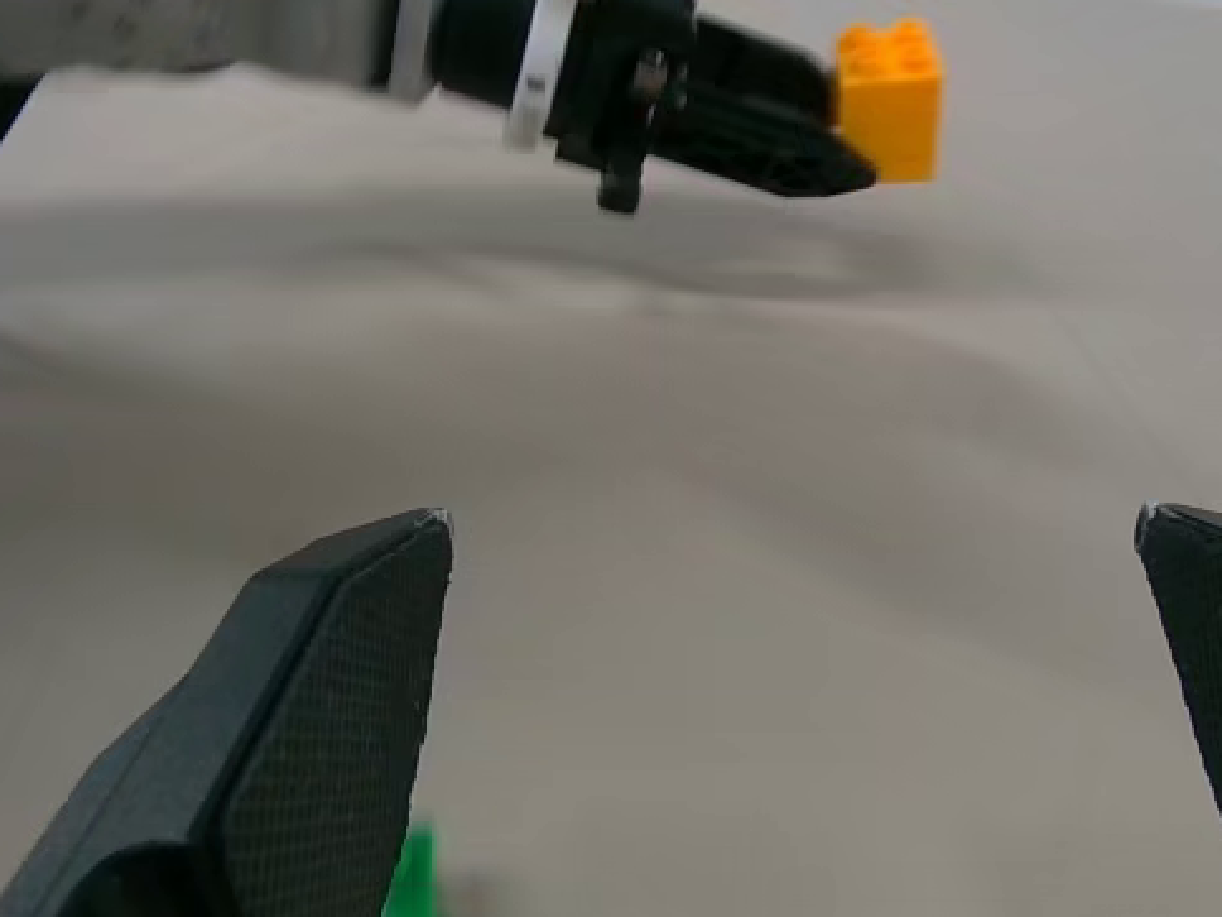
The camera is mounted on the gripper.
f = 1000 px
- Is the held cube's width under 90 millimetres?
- Yep.
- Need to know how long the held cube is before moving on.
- 54 millimetres.
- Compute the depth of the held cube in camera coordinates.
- 332 millimetres.
